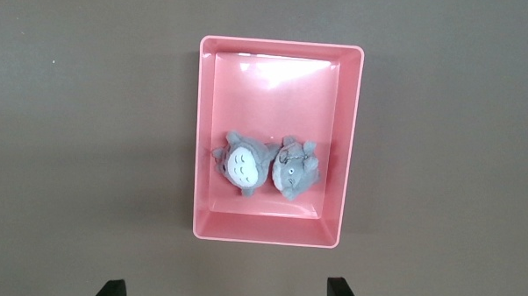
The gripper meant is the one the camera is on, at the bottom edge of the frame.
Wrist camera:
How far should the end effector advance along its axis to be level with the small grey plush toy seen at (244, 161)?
approx. 40 cm

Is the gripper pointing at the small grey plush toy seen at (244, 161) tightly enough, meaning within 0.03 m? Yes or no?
yes

